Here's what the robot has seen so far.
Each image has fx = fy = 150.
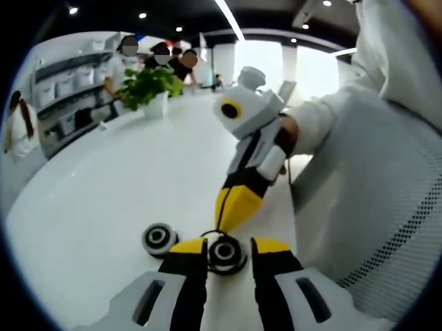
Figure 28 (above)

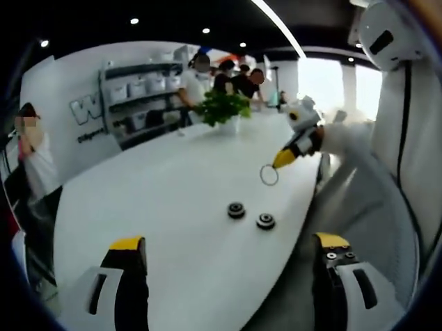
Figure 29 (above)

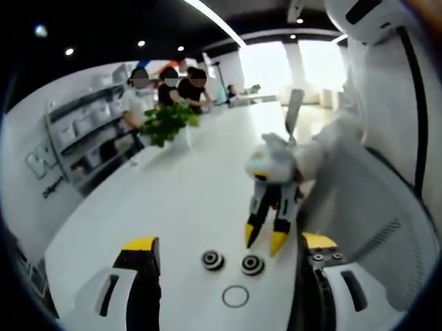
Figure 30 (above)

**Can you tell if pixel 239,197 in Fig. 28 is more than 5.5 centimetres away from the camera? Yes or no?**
Yes

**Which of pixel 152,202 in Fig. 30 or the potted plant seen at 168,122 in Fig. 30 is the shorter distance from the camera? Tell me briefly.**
It looks like pixel 152,202 in Fig. 30 is nearer.

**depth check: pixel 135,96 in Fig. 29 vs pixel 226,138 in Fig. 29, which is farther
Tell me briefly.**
That's pixel 135,96 in Fig. 29.

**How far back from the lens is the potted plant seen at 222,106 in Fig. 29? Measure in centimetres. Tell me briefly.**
Somewhere near 85.1 centimetres.

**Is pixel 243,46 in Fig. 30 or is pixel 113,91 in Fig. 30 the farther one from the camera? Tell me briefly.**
Pixel 243,46 in Fig. 30 is farther.

